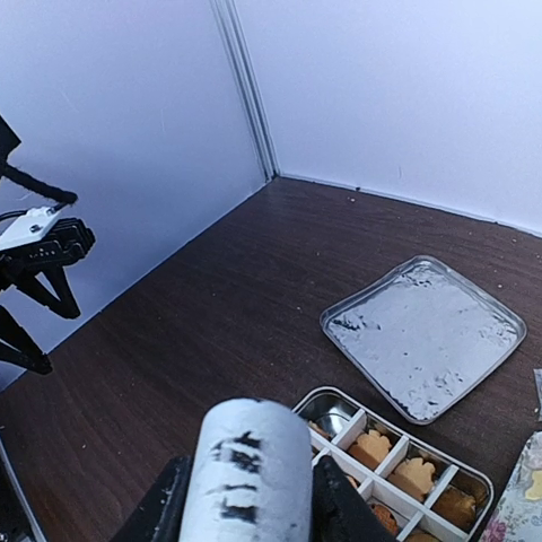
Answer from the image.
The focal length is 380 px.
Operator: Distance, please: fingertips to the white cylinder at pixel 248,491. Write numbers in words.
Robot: four centimetres
